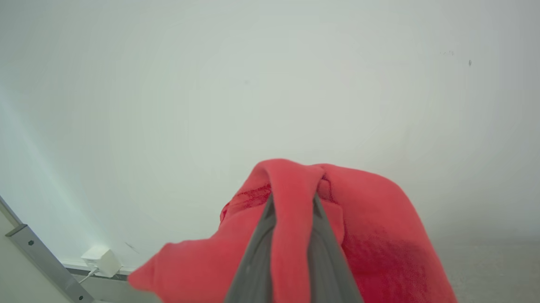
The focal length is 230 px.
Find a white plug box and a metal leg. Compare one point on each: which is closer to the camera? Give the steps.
White plug box: at (101, 260), depth ≈ 70.7 cm
Metal leg: at (60, 275), depth ≈ 57.0 cm
Comparison: 57.0 < 70.7
Answer: metal leg
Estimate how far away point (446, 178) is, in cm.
39.1
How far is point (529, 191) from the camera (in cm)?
36.7
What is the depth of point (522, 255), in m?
0.383
